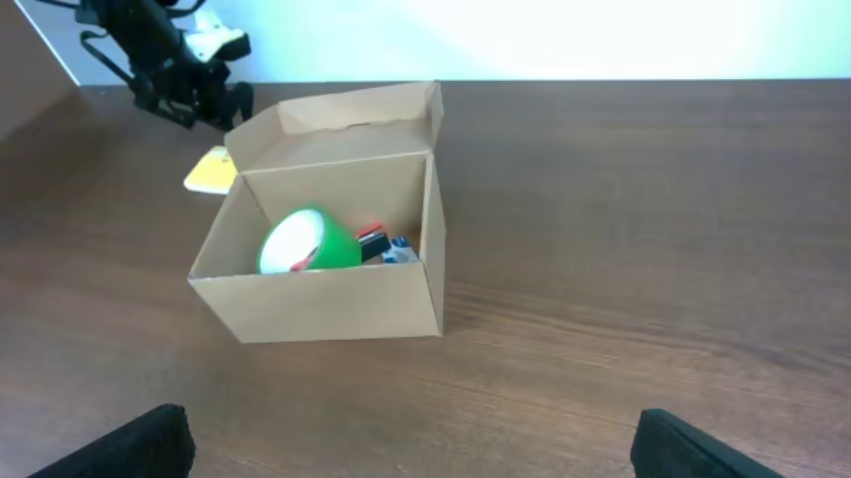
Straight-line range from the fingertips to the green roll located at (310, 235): 0.342 m.
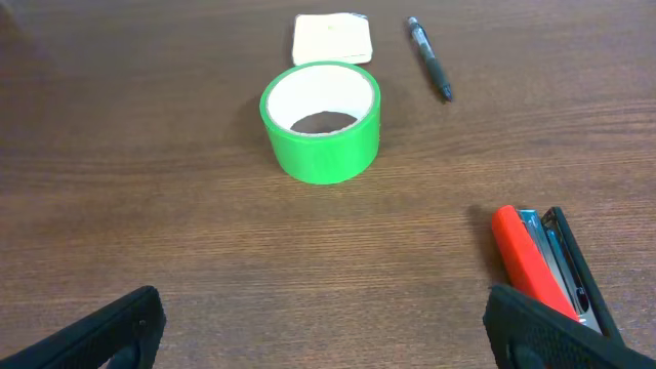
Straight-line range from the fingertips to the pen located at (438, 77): 0.274 m.
